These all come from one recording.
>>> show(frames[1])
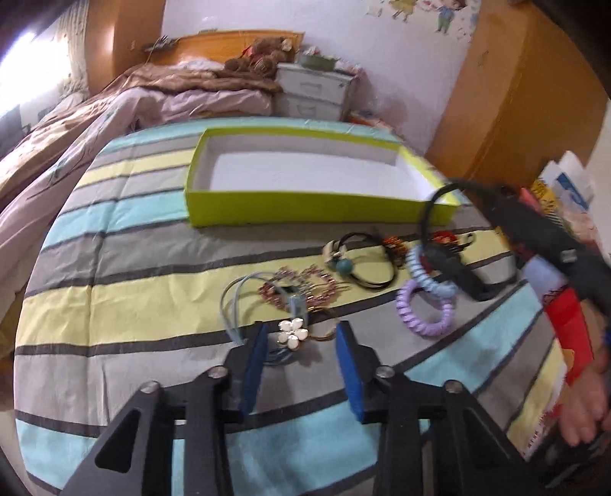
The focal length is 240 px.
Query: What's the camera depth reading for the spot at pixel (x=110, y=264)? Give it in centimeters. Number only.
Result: 13
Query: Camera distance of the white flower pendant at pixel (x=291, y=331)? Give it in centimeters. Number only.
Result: 12
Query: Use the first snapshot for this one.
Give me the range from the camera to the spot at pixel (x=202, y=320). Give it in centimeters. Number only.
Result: 13
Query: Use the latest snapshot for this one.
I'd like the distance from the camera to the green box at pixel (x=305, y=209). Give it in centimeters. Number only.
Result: 18
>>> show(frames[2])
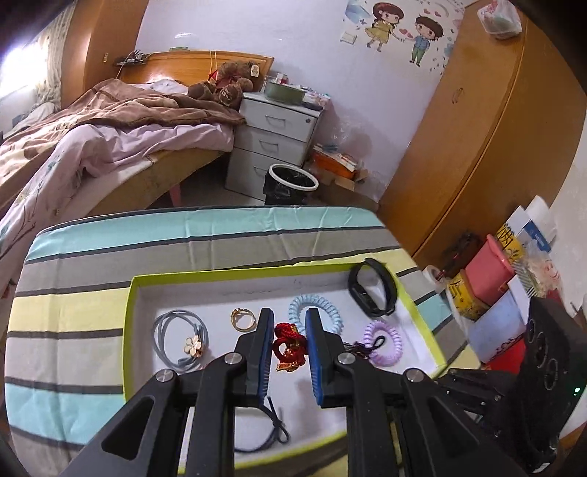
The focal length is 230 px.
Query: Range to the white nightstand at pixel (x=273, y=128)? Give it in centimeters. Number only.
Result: 98
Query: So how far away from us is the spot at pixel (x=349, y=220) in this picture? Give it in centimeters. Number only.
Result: 37
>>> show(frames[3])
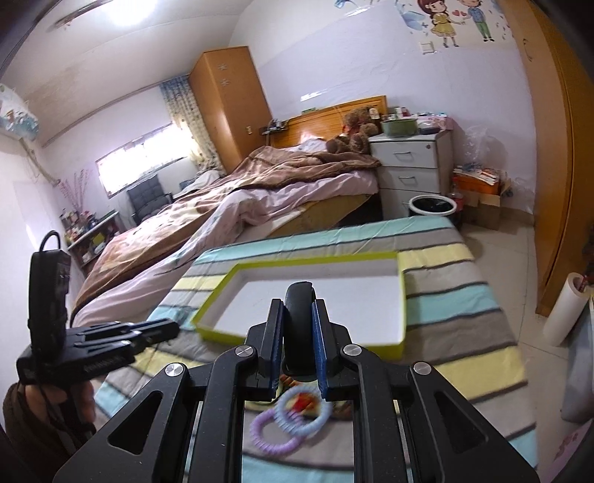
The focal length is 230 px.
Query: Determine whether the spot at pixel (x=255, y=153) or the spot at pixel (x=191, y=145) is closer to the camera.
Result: spot at pixel (x=255, y=153)
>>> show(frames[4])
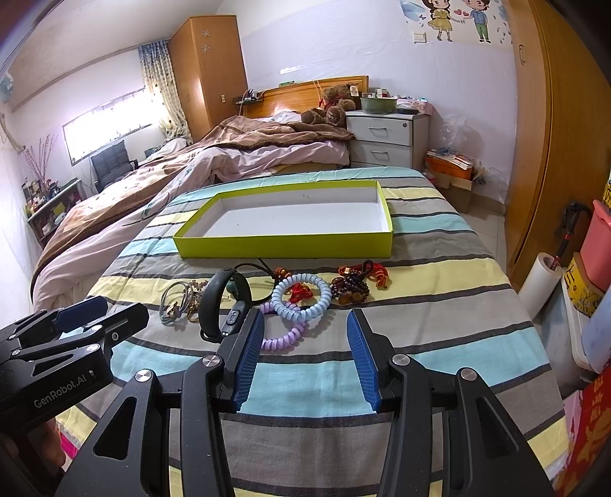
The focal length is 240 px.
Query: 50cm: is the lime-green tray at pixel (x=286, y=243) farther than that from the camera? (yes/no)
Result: No.
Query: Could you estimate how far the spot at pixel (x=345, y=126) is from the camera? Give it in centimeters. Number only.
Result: 121
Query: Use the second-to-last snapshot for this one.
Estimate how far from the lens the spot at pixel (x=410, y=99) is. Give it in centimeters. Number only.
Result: 118
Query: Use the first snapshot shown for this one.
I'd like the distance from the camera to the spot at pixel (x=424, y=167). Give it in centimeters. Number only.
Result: 27
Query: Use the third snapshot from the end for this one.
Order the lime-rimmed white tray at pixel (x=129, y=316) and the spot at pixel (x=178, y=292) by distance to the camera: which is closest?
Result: lime-rimmed white tray at pixel (x=129, y=316)
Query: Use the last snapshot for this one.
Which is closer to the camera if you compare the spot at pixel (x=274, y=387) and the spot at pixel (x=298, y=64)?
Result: spot at pixel (x=274, y=387)
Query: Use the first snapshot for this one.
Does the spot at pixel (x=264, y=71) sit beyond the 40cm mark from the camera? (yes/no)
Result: Yes.
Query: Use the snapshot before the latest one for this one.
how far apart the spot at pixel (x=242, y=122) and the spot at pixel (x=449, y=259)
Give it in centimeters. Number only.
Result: 248
